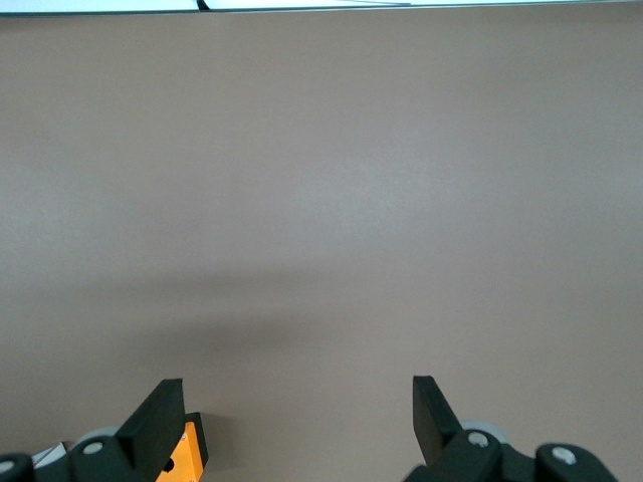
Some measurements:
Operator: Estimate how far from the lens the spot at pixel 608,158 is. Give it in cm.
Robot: 58 cm
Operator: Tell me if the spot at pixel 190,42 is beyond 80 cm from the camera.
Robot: No
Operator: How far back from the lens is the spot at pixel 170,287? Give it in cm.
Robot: 58 cm
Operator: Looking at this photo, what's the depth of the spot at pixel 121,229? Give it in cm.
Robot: 58 cm
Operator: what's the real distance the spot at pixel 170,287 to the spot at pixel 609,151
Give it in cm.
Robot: 70 cm
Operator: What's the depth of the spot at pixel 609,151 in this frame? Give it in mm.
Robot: 584 mm
